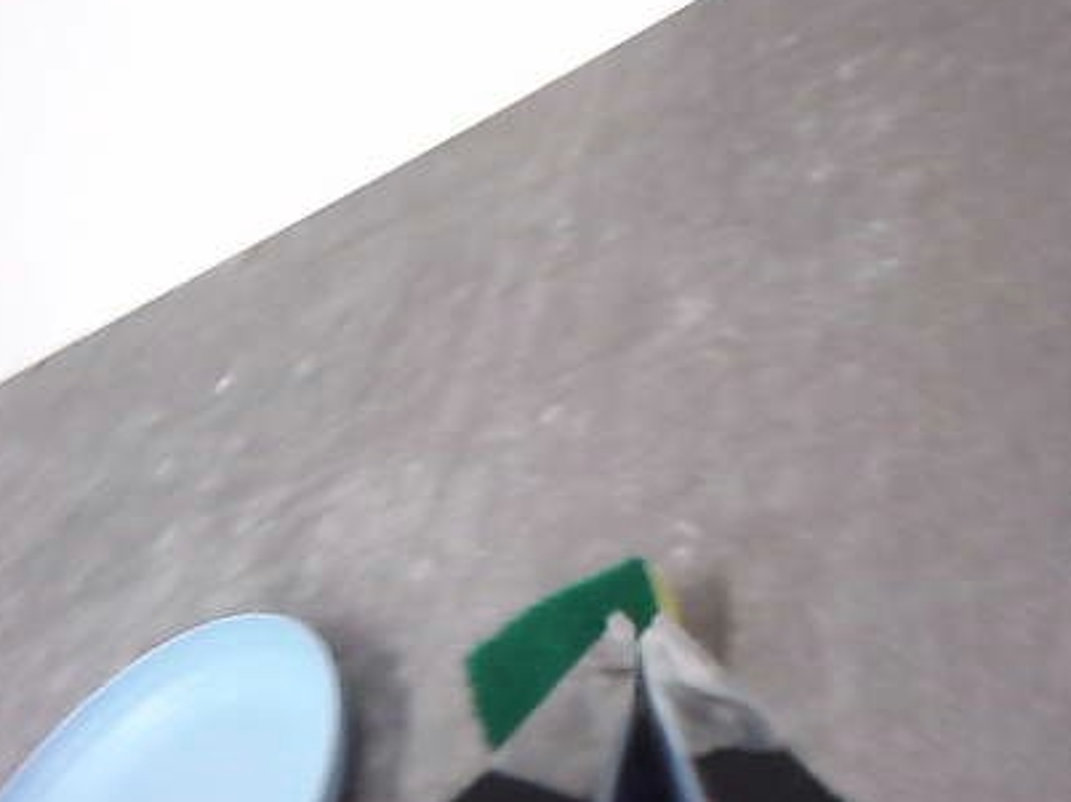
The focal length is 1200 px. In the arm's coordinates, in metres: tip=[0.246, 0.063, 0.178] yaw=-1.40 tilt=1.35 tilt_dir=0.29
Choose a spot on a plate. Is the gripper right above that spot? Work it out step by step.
Plate: at (171, 792)
Where the gripper would land: below the picture
Error right in the picture: about -0.295 m
Error up in the picture: about 0.205 m
Picture right, in the arm's axes = (cos(yaw), sin(yaw)) = (cos(-1.40), sin(-1.40)) = (0.170, -0.985)
Picture up, in the arm's axes = (-sin(yaw), cos(yaw)) = (0.985, 0.170)
Move = error right * picture right + error up * picture up = -0.295 * (0.170, -0.985) + 0.205 * (0.985, 0.170) = (0.152, 0.325) m
Goal = tip + move = (0.246, 0.063) + (0.152, 0.325) = (0.398, 0.388) m
Distance to move = sqrt(0.152^2 + 0.325^2) = 0.359 m
Lined up (within 0.02 m)? 0.359 >= 0.02, so no
